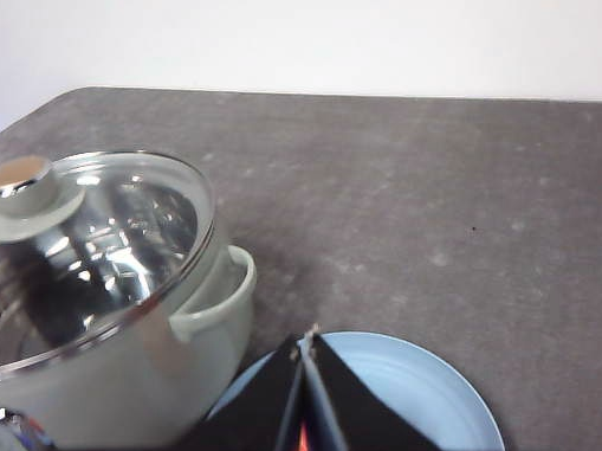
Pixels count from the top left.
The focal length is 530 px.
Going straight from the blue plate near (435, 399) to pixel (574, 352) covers 11.5 centimeters.
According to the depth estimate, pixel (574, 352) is 39.9 centimeters from the camera.
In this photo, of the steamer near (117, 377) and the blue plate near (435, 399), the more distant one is the blue plate.
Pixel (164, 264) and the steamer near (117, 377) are 17.9 centimeters apart.
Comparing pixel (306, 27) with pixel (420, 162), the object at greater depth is pixel (306, 27).
